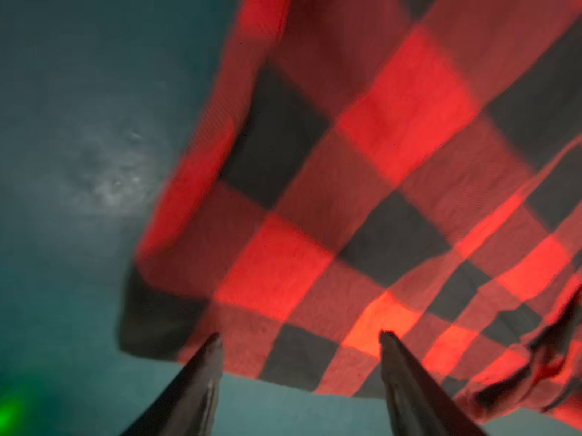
Can you tell how far the surface at (570, 164) is from the camera (millimetres)? Return JSON.

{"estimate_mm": 125}

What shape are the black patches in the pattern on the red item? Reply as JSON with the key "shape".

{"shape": "square"}

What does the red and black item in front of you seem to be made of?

soft fabric

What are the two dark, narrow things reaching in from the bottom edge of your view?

your gripper's fingers

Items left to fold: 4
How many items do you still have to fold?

I have 4 items left to fold.

